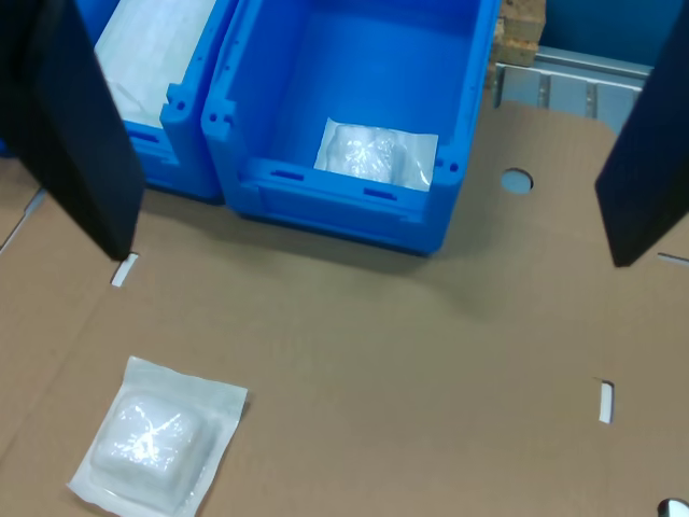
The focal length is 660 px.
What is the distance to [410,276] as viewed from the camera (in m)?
0.450

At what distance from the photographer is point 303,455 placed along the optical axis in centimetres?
37.7

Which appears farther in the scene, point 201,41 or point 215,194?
point 215,194

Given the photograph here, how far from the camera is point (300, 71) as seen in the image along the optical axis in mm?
526

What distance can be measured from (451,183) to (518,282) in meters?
0.124

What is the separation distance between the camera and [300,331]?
0.422 metres

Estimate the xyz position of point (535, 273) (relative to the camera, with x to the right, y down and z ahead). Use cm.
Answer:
(12.9, 1.1, 45.7)

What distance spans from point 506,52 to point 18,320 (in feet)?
1.423

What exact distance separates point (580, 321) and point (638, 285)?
5.4 centimetres

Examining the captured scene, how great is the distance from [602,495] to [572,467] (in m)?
0.021

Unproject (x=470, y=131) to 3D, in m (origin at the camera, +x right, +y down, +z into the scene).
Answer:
(0.068, -0.069, 0.366)

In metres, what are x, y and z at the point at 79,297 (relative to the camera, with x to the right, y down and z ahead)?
(-0.171, 0.026, 0.427)

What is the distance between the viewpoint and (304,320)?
42.6 centimetres

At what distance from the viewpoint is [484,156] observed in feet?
1.695

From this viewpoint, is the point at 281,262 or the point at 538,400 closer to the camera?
the point at 538,400

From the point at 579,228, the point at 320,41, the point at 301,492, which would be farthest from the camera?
the point at 320,41

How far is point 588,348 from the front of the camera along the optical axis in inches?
16.73

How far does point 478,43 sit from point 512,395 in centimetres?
21.2

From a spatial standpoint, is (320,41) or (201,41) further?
(320,41)

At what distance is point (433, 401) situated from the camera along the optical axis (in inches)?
15.72

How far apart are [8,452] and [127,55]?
0.962 ft

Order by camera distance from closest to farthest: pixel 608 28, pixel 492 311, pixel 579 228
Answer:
pixel 492 311
pixel 579 228
pixel 608 28

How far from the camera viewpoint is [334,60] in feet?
1.740
